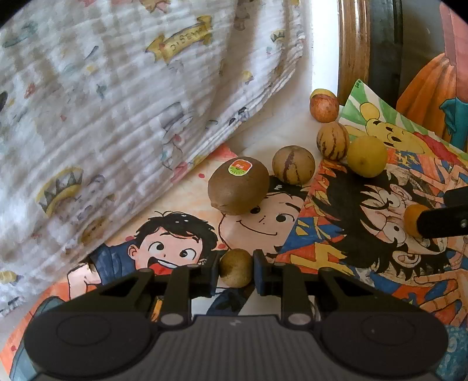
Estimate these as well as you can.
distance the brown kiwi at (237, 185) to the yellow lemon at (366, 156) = 167 mm
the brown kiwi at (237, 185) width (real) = 51 mm
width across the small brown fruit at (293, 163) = 50 mm
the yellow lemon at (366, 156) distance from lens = 226 mm
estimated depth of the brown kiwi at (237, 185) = 188 mm
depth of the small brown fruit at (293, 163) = 225 mm
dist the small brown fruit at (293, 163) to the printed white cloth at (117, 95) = 180 mm
